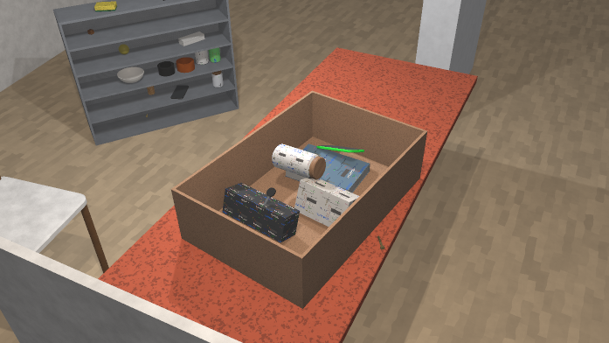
The real-world distance between the box at 259,215 and the point at 344,304 is approximately 1 ft.
The real-world distance between the jar at 299,162 and the point at 315,105 is approximately 1 ft.
The real-world distance between the point at 378,132 and the point at 199,336 is approximately 3 ft.
The real-world distance between the point at 294,277 and the point at 337,143 is approximately 2 ft.
The scene depth at the jar at 299,162 is 5 ft.
